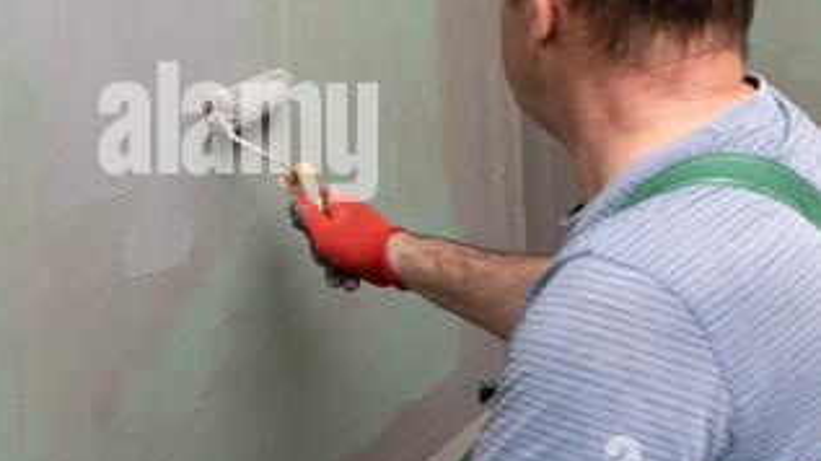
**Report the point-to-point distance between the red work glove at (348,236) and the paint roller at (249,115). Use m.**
0.16 metres

